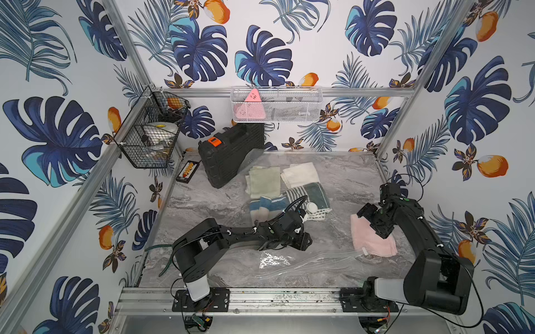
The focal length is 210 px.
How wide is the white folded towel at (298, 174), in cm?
19.2
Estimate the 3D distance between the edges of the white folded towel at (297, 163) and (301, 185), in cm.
13.9
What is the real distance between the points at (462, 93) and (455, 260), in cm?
61.7
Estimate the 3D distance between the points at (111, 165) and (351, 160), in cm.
113.0
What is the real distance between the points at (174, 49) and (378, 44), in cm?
80.0
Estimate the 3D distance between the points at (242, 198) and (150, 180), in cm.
44.8
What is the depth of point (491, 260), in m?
0.619
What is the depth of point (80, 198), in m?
0.575
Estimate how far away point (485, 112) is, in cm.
64.2
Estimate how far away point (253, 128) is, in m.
0.996
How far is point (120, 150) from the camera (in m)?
0.720
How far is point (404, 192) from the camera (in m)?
1.036
